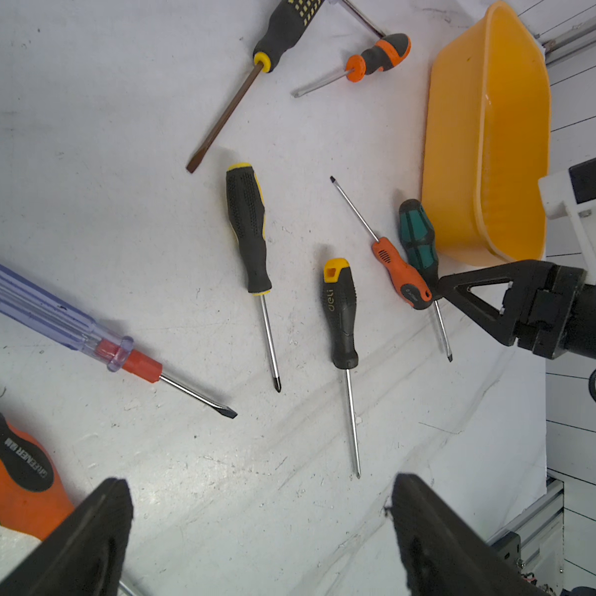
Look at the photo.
How much does the wrist need to advance for the fingertips to be even with the slim orange-handled screwdriver at pixel (401, 278)?
1. 112 millimeters
2. 233 millimeters
3. 484 millimeters
4. 54 millimeters

2. 233 millimeters

How far left/right must the TCP travel to sit in line with the slim orange-handled screwdriver at pixel (401, 278)?
1. right: 147 millimeters
2. left: 147 millimeters

1. right: 147 millimeters

Should the jaws be shifted right to match up with the green-and-black-handled screwdriver at pixel (415, 238)?
1. Yes
2. No

1. Yes

Project the fingertip-to-green-and-black-handled screwdriver at pixel (415, 238) vector onto the approach axis: how long is it?
1. 252 millimeters
2. 505 millimeters
3. 1011 millimeters

1. 252 millimeters

